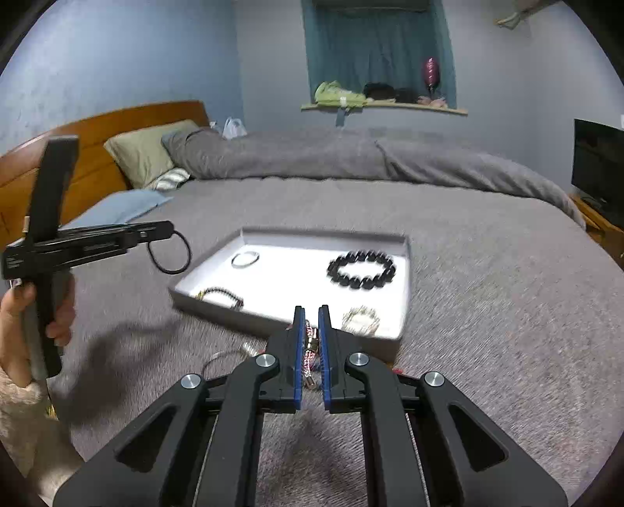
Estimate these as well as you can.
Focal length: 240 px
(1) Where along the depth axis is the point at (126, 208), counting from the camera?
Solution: 69.3 cm
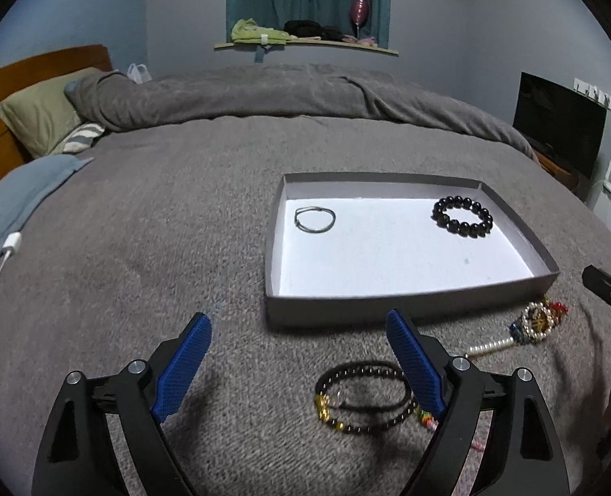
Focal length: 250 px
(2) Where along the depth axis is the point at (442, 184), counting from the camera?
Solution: 30.2 cm
